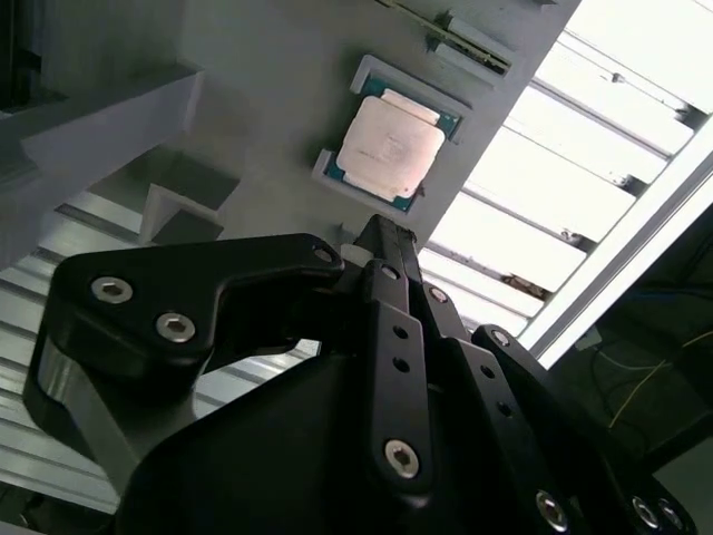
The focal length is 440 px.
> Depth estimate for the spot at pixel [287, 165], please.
That's 23.5 centimeters.
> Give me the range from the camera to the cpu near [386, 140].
Roughly 21.0 centimeters.
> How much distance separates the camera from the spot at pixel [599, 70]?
The spot at pixel [599, 70] sits about 20.9 centimeters away.
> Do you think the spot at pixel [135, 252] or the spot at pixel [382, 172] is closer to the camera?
The spot at pixel [135, 252], it seems.
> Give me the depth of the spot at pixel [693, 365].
Roughly 127.6 centimeters from the viewpoint.
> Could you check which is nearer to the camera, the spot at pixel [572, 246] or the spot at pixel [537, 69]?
That would be the spot at pixel [537, 69].
